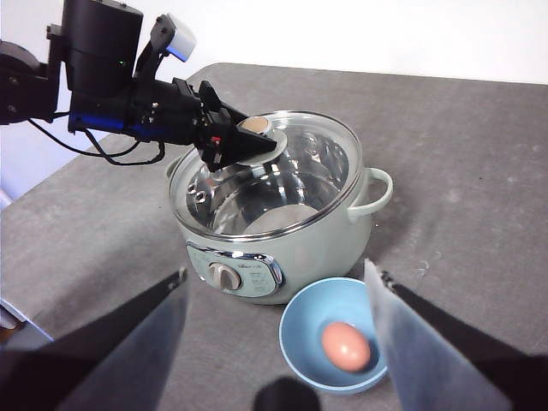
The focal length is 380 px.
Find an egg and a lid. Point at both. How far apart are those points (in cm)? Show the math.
Egg: at (345, 346), depth ≈ 38.9 cm
Lid: at (252, 200), depth ≈ 54.6 cm
Gap in the image plane ≈ 18.2 cm
Depth gap = 54.6 - 38.9 = 15.7 cm
Total distance = √(gap in the image plane² + depth gap²) = √(18.2² + 15.7²) = 24.0 cm
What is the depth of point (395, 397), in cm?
37.9
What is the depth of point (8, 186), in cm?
133.1
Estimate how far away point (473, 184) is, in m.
0.560
